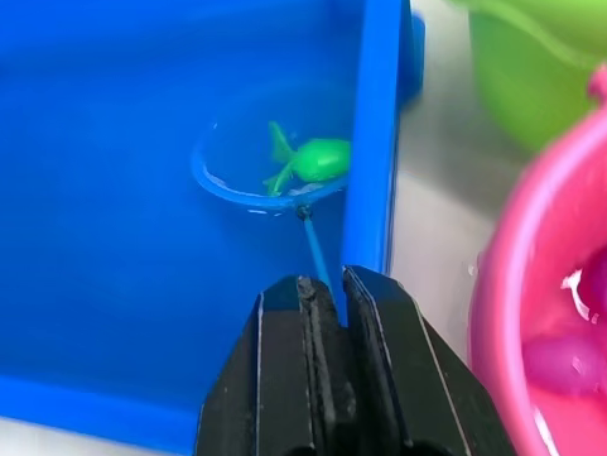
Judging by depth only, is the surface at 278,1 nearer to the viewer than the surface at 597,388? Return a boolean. False
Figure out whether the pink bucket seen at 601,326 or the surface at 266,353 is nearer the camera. The nearer one is the surface at 266,353.
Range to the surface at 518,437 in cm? It's 7.8 cm away.
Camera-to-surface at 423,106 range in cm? About 21.3 cm from the camera.
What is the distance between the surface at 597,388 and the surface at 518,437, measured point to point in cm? Somewhere around 8.5 cm.
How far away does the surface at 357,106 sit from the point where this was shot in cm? Around 14.0 cm.
